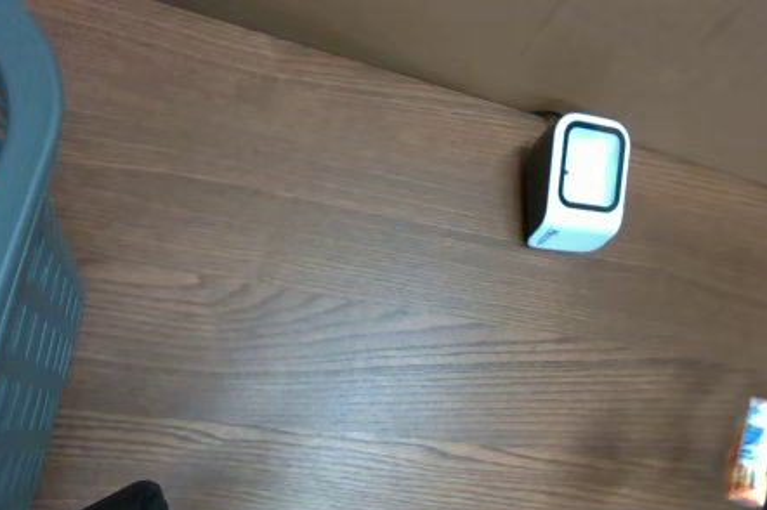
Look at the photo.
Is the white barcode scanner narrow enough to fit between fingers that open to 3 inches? No.
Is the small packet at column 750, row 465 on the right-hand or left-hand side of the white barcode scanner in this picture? Right.
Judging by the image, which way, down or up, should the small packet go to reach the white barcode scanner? Up.
